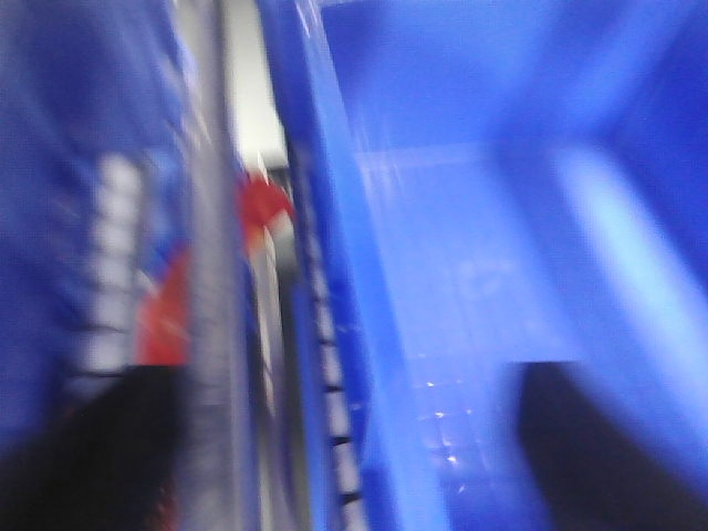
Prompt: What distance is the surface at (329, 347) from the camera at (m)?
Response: It's roughly 0.376 m from the lens.

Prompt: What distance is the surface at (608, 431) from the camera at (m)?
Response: It's roughly 0.089 m from the lens.

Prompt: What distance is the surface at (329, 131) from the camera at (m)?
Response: It's roughly 0.263 m from the lens.

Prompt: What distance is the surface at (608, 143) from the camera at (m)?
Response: It's roughly 0.503 m from the lens.

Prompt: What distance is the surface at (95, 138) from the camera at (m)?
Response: It's roughly 0.453 m from the lens.

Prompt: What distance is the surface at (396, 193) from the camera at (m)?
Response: It's roughly 0.466 m from the lens.

